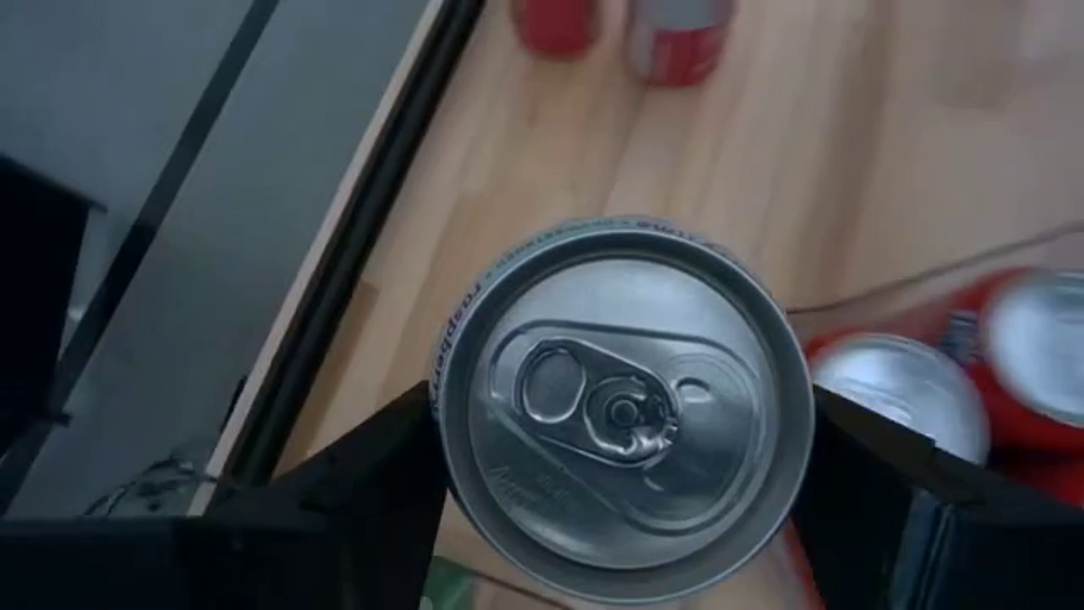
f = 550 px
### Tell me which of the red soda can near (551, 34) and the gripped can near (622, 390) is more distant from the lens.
red soda can

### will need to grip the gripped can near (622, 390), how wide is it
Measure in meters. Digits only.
0.058

